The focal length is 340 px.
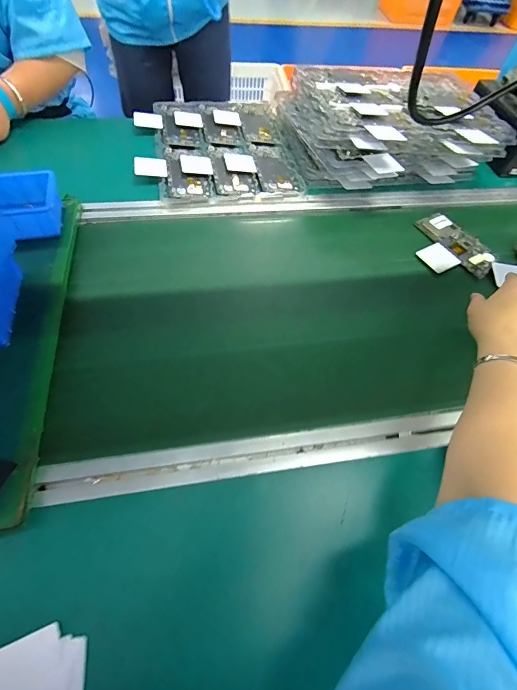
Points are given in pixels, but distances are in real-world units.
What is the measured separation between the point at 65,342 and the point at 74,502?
0.200m

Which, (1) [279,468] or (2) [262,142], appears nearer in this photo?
(1) [279,468]

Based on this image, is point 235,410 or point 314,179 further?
point 314,179

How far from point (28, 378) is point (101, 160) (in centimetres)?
63.8

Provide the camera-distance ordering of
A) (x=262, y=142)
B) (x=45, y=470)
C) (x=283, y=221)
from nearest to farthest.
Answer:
(x=45, y=470) < (x=283, y=221) < (x=262, y=142)

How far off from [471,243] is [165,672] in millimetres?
739

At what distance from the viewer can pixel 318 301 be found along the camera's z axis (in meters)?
0.501

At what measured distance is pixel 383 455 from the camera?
1.344 feet

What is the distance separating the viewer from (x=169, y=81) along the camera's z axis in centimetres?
109.0

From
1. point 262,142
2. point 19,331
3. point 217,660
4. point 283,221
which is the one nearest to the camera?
point 217,660

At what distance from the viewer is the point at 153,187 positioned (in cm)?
63.9

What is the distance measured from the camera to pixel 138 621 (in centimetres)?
31.6

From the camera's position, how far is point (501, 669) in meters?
0.169

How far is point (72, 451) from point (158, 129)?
0.669 m

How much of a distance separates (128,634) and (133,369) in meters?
0.271

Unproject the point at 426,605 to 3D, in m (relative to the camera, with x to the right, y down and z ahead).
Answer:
(0.103, 0.159, 0.206)

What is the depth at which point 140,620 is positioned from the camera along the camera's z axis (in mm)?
317

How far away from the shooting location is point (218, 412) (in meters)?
0.455

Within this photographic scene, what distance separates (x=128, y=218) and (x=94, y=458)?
1.372 feet

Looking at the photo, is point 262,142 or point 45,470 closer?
point 45,470

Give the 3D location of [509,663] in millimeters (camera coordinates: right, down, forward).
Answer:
(127, 161, 170)

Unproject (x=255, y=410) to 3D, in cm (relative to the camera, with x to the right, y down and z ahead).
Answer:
(-0.4, 9.1, 47.2)

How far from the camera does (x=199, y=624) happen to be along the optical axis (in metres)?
0.323
